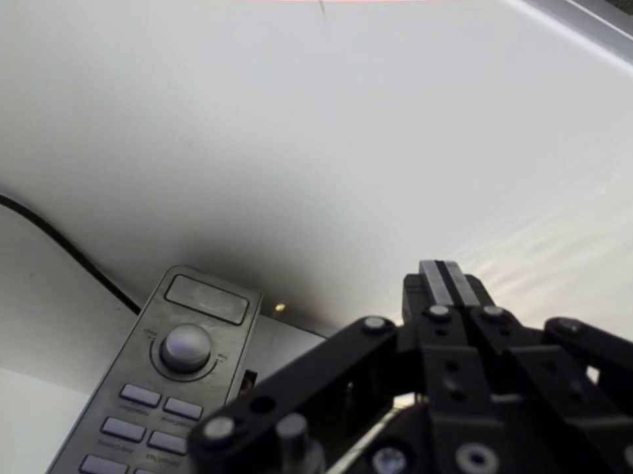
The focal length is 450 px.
camera to the point at column 350, row 172 distance pls
It's about 310 millimeters away.

camera to the panel seen at column 132, row 368 distance pls
It's about 300 millimeters away.

camera to the round knob seen at column 186, row 348 distance pls
It's about 310 millimeters away.

camera to the point at column 107, row 65 distance pls
It's about 287 millimeters away.

camera to the point at column 113, row 29 distance pls
It's about 272 millimeters away.

camera to the point at column 522, row 66 distance pls
It's about 246 millimeters away.

How far does the camera sit from the point at column 555, row 351?
Roughly 99 millimeters.

The point at column 144, row 72 is it farther from camera than the point at column 34, row 139? (yes/no)
No.

